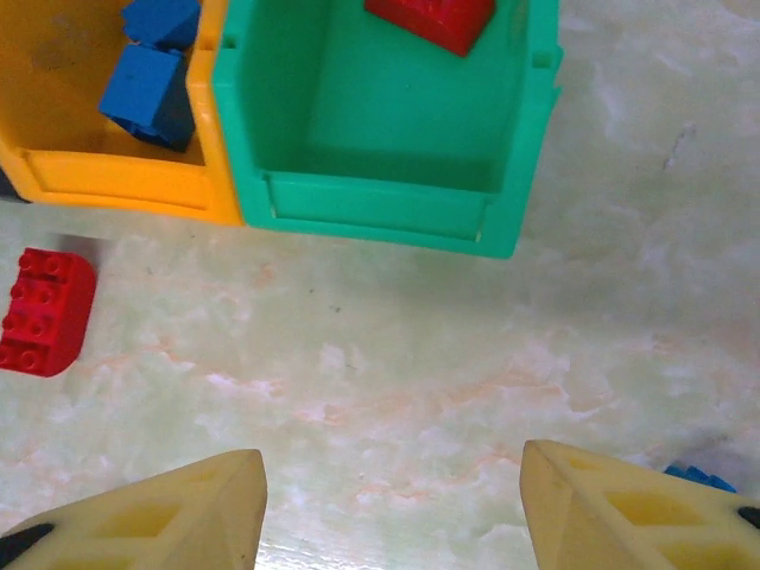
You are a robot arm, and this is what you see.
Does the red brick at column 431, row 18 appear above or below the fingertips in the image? above
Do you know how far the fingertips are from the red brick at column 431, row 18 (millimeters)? 215
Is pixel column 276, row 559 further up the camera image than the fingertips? no
